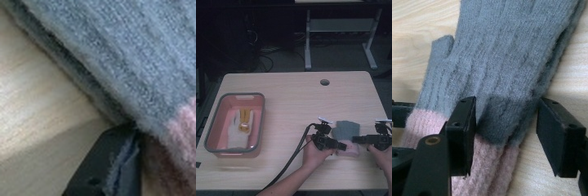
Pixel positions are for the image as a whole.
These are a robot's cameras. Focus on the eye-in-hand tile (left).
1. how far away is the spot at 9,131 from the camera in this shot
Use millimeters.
99 mm
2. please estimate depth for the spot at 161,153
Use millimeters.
96 mm
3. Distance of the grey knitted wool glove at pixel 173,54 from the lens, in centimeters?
9.9 cm
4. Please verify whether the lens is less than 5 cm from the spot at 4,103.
no
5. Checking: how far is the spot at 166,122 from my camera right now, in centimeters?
9.5 cm
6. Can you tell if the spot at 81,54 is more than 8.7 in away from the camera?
no
